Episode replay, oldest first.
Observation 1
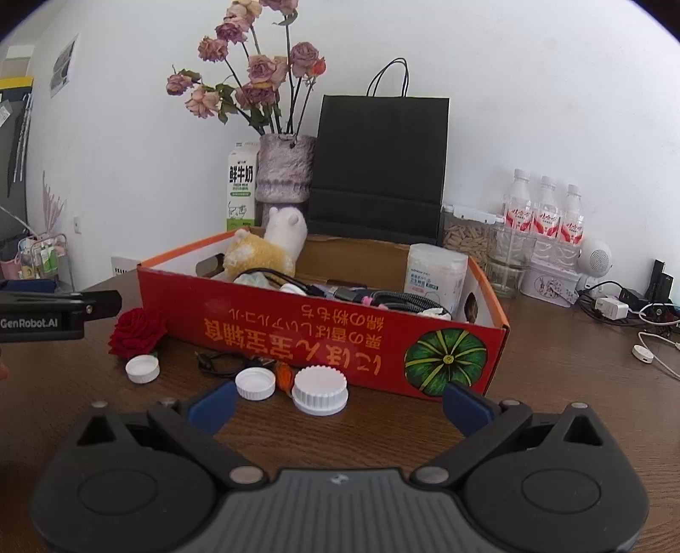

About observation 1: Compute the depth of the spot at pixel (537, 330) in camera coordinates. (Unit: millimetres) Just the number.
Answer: 362
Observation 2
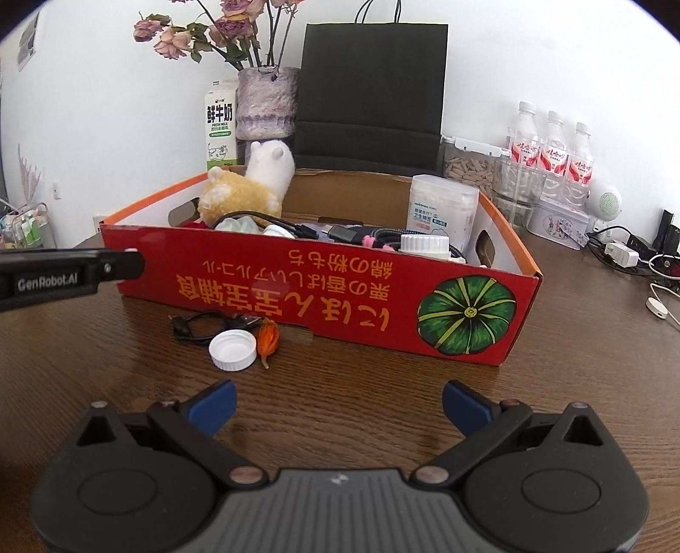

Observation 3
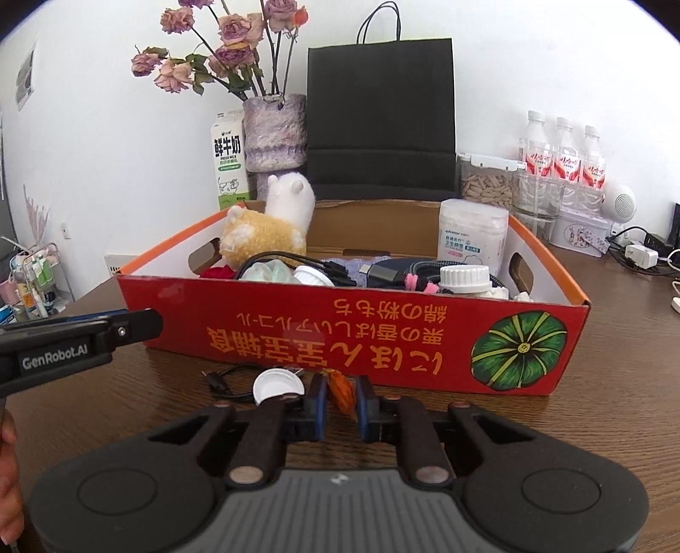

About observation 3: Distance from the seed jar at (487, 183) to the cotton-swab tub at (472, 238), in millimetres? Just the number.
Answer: 246
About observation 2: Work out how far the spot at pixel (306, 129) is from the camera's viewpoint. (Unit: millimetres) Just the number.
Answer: 491
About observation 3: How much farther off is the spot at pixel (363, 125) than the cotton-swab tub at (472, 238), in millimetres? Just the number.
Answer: 188
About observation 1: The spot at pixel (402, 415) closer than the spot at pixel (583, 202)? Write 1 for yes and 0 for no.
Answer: 1
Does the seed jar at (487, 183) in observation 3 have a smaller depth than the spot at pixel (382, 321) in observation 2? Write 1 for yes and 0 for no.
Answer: 0
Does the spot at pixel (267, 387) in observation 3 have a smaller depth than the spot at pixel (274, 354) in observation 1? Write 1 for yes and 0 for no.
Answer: 1
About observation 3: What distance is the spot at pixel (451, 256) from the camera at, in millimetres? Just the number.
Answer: 288
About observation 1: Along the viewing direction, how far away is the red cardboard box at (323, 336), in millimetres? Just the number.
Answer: 229
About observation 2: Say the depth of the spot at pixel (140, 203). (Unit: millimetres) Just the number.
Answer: 243
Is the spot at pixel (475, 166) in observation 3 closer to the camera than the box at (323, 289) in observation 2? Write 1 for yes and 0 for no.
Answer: 0
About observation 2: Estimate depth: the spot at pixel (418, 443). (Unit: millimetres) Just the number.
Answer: 147
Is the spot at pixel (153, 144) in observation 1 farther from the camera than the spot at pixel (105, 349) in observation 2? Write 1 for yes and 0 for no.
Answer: 1
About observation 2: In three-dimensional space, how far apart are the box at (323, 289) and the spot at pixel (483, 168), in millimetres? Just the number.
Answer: 409
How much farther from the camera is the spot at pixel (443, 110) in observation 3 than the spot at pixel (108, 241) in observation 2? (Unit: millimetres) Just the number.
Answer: 192
